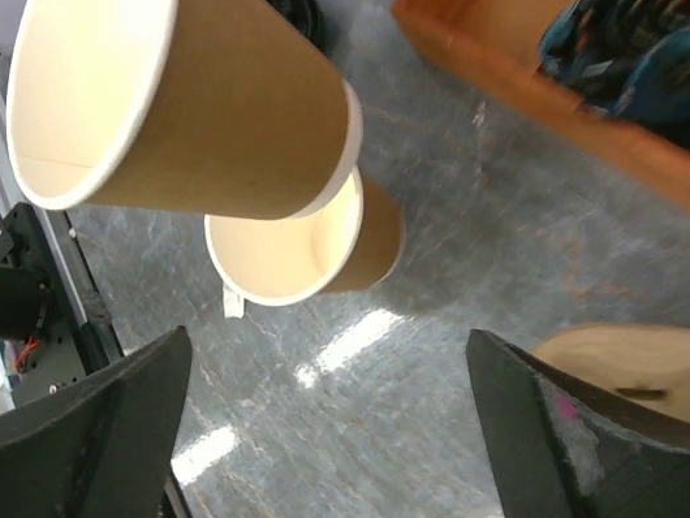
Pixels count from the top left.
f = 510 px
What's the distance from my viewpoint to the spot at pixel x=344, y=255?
It's 0.230 m away.
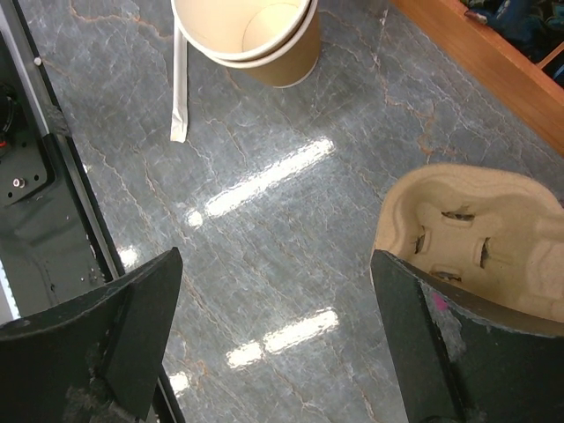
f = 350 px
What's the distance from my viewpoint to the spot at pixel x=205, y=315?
It's 0.316 m away.
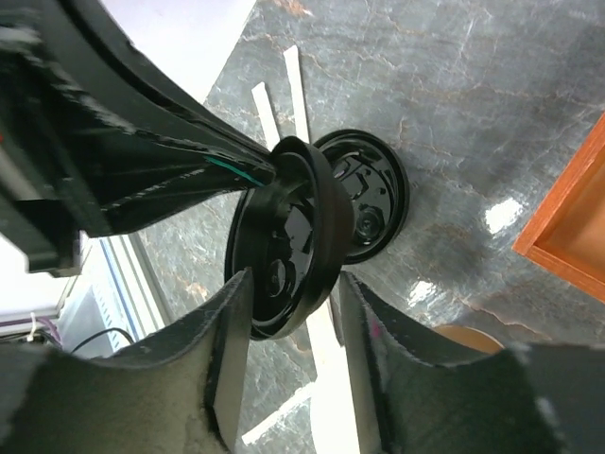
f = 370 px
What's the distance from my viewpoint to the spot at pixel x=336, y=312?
It's 0.274 m away.
